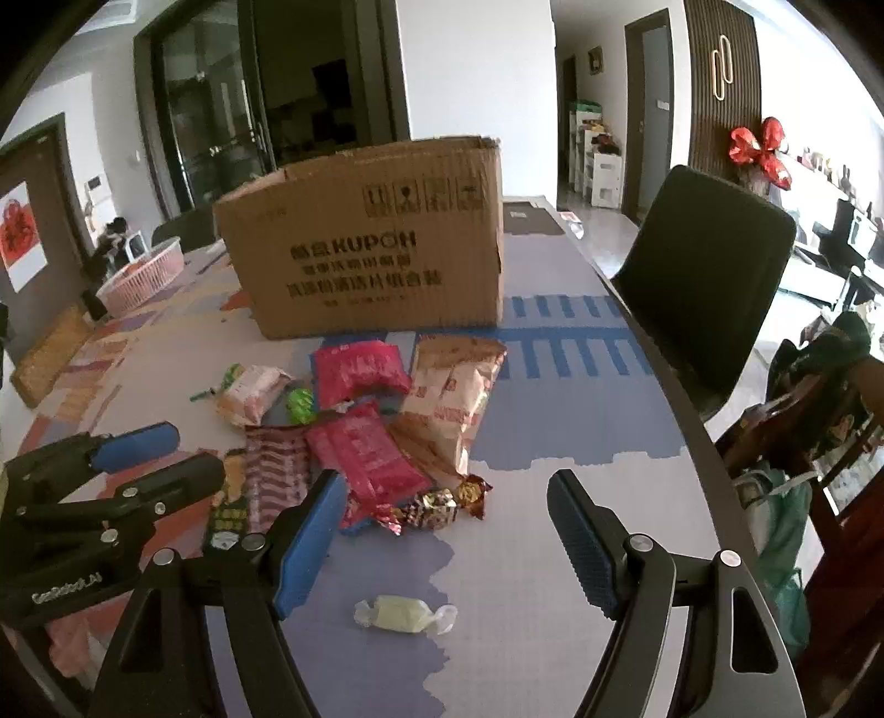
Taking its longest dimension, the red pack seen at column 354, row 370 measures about 6.3 centimeters.
